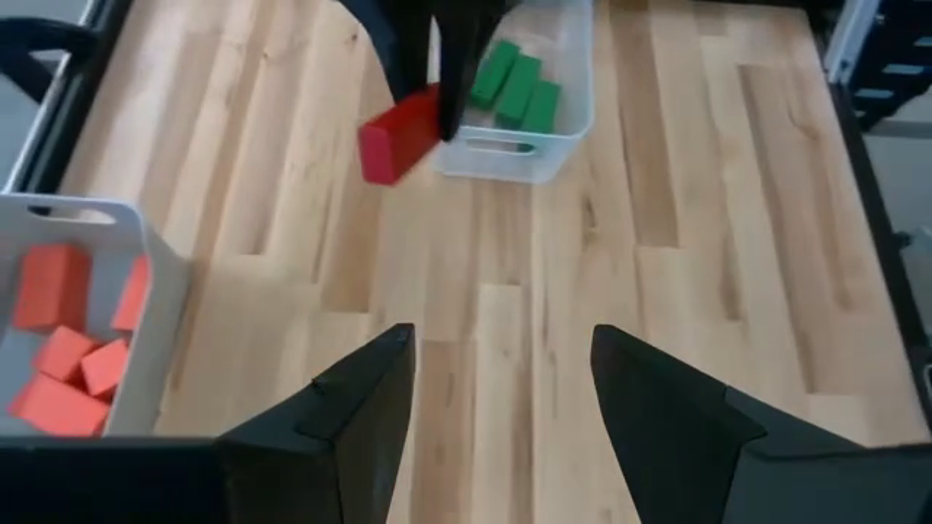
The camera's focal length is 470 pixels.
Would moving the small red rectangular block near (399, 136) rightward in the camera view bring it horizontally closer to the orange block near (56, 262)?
No

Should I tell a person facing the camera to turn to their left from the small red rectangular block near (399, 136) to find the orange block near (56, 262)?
No

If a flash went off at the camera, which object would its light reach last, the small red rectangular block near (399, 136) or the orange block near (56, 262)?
The orange block

